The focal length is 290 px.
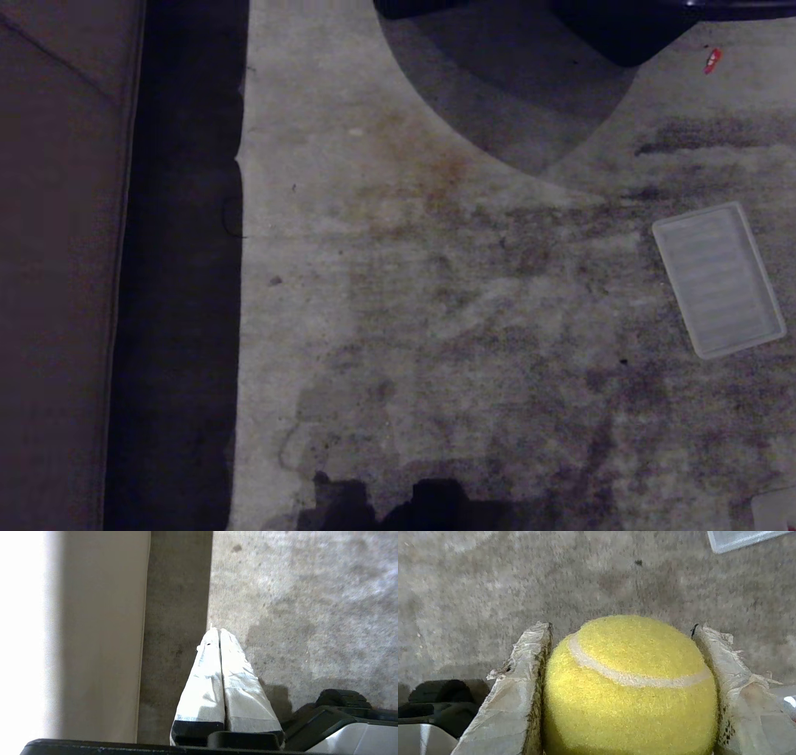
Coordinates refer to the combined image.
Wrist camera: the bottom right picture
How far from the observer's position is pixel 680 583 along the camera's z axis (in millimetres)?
524

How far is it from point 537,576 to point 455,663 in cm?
24.6

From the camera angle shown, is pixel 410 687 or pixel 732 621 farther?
pixel 410 687

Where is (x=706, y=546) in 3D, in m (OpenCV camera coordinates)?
(0.195, -0.172, 0.513)

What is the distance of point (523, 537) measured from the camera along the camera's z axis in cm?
54.2

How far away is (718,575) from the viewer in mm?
516

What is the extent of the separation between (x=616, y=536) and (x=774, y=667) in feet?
1.239

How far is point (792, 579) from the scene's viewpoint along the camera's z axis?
1.658ft

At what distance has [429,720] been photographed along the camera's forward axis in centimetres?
33.2

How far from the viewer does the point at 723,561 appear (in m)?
0.513

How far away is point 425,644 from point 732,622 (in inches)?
23.74

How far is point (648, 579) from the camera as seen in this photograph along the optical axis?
0.528 m

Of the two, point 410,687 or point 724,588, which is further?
point 410,687

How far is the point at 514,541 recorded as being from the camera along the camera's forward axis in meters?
0.545

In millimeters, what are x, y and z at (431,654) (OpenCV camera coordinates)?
(-341, 25, 586)

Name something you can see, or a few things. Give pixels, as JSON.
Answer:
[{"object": "yellow-green tennis ball", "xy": [627, 703]}]

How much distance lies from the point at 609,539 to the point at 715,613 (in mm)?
238
